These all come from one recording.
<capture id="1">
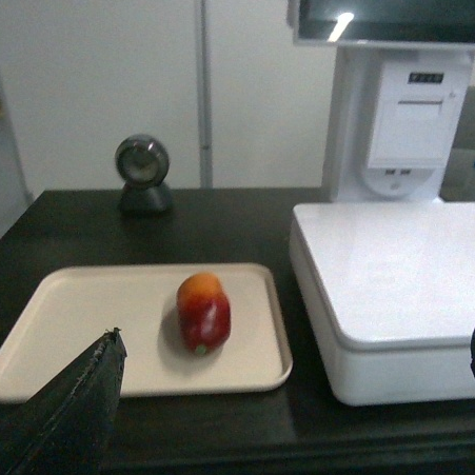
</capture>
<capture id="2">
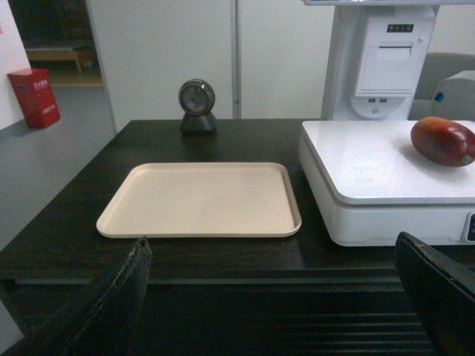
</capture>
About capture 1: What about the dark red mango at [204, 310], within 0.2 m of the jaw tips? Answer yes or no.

no

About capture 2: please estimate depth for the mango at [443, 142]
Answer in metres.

About 0.399 m.

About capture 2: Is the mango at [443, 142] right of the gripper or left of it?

My answer: right.

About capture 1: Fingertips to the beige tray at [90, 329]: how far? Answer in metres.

0.445 m away.

